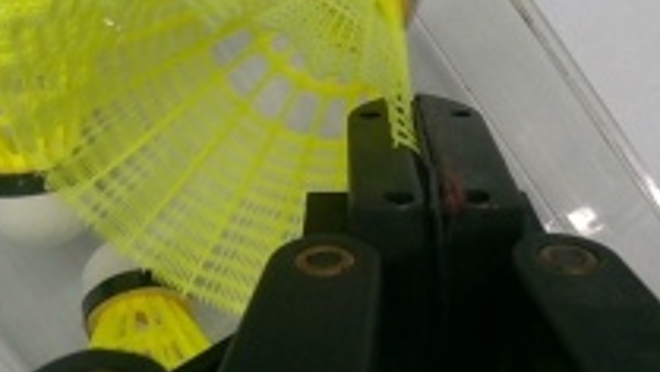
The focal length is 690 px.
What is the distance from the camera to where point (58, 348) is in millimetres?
199

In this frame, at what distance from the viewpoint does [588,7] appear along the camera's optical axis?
0.197m

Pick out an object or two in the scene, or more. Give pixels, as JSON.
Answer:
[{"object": "shuttlecocks", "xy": [178, 118]}]

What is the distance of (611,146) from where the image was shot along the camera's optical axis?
200 mm

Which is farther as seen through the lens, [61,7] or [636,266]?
[636,266]

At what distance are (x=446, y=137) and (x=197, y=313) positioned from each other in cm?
9.7

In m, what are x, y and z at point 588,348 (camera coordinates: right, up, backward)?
(0.024, -0.015, -0.063)

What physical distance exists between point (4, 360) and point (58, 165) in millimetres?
74

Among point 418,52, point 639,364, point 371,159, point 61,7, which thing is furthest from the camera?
point 418,52

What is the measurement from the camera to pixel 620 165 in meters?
0.200

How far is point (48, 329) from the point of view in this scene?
0.199 metres

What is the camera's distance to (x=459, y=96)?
0.647 ft

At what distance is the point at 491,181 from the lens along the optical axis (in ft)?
0.293

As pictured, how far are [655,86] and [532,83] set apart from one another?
3.8 cm

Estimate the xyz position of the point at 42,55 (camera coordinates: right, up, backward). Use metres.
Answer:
(-0.060, 0.027, -0.147)

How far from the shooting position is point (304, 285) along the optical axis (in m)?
0.075

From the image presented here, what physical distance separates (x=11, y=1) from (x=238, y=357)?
11.3 centimetres

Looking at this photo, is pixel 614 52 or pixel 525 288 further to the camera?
pixel 614 52
